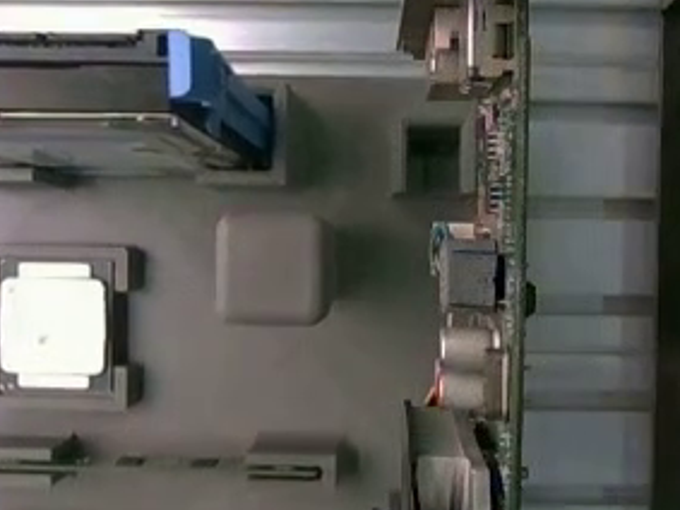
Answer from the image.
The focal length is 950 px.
Operator: Is the point at [618, 309] at less than 50 cm from the camera? Yes or no?
Robot: yes
Operator: How distant is the point at [414, 277] from the point at [618, 309]? Roughly is fine.
Robot: 9 cm
Operator: Please tell me the depth of the point at [263, 75] as seen from the camera. Roughly is fine.
Robot: 39 cm
Operator: So how far is the point at [75, 253] from the point at [3, 381]? Roughly is fine.
Robot: 6 cm
Operator: What is the distance between the camera and the point at [97, 311]? Roughly is fine.
Robot: 38 cm
Operator: What distance is the point at [414, 277] from the camera at? Roughly is fine.
Robot: 39 cm
Operator: what is distance of the point at [3, 381] to the camera
Roughly is fine.
Robot: 39 cm
Operator: how far is the point at [263, 75] from the point at [361, 280] in real life
Roughly is fine.
Robot: 9 cm
